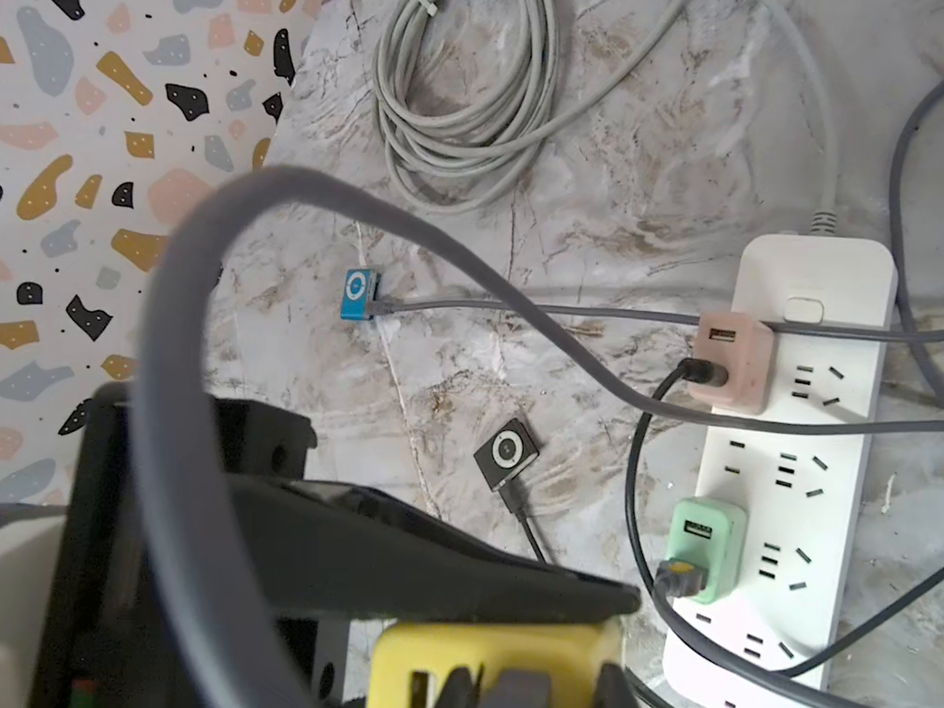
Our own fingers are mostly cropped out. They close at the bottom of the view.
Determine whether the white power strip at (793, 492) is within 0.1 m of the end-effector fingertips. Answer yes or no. no
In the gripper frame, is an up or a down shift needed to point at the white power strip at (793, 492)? It's down in the gripper's frame.
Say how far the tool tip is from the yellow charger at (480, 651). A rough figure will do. Looks like 1 cm.
